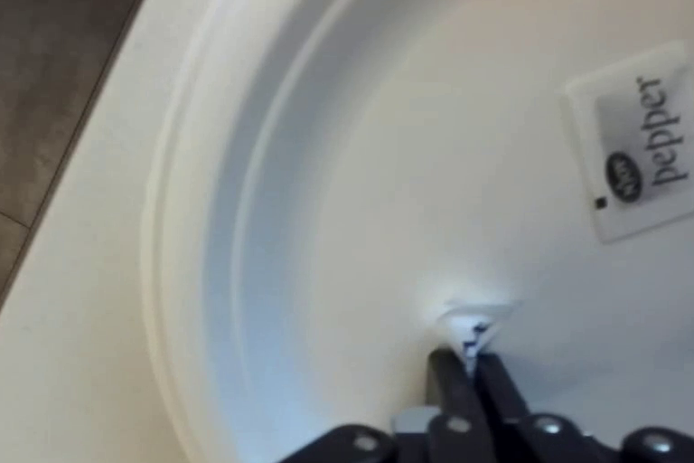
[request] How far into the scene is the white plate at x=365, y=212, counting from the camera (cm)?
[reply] It's roughly 15.5cm from the lens.
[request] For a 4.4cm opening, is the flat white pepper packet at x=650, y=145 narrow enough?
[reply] Yes
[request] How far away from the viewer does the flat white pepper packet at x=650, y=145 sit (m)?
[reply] Looks like 0.150m.
